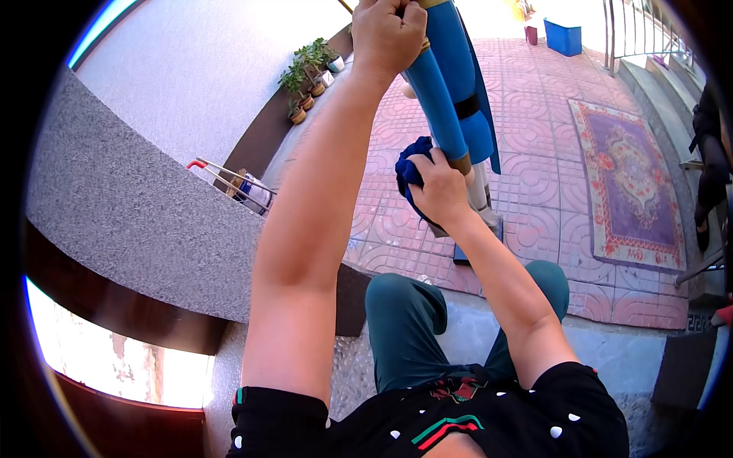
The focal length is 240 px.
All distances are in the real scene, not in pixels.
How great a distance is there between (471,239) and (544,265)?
0.689ft

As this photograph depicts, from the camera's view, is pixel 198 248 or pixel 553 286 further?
pixel 198 248

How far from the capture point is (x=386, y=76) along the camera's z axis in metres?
0.185

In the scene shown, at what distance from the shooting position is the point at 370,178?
1.352 metres

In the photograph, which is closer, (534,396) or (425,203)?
(534,396)

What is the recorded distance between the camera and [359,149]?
203 mm

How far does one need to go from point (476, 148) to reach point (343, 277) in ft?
2.111

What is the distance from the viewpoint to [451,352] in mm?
781

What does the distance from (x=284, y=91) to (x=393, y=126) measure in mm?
1341

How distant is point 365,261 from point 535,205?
2.716ft

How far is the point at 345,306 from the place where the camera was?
0.869m

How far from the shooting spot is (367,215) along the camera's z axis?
1232 mm

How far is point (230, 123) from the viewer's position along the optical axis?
5.217 feet

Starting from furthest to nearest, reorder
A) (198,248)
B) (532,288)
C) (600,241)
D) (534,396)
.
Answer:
(600,241) > (198,248) > (532,288) > (534,396)

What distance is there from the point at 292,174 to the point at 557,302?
1.477 ft

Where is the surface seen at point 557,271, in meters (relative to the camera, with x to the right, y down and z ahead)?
(0.345, 0.068, 0.369)

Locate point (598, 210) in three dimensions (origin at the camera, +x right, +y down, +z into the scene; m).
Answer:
(0.925, -0.115, 0.688)

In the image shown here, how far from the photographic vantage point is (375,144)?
1.454 meters

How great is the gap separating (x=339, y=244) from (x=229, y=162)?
2.081m

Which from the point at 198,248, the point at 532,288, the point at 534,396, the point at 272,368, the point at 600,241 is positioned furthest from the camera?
the point at 600,241

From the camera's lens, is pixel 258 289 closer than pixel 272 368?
No

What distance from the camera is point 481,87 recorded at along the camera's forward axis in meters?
0.290

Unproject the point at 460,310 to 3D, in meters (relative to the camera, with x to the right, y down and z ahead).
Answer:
(0.291, 0.279, 0.832)
